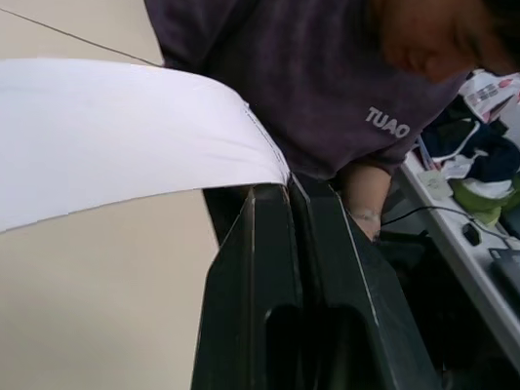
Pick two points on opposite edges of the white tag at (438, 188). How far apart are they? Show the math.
Physical size ≈ 9.1 cm
Edge pixels: (426, 171), (446, 198)
Apparent size = √((446 − 426)² + (198 − 171)²) = 34 px
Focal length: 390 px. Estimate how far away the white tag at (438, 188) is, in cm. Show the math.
Distance from the camera = focal length × physical size ÷ apparent size = 390 × 9.1 ÷ 34 = 104.4 cm
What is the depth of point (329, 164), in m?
0.648
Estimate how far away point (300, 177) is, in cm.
8.6
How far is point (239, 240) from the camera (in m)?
0.069
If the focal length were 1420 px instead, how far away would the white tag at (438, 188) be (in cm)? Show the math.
Distance from the camera = focal length × physical size ÷ apparent size = 1420 × 9.1 ÷ 34 = 380.1 cm
